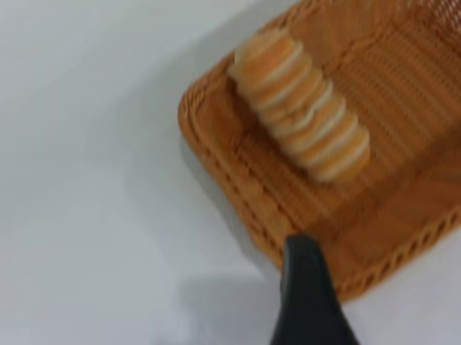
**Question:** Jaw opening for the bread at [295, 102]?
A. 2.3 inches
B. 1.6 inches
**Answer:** A. 2.3 inches

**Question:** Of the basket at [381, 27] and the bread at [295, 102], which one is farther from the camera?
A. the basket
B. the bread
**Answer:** A. the basket

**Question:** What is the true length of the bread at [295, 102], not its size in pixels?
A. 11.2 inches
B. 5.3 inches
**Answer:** B. 5.3 inches

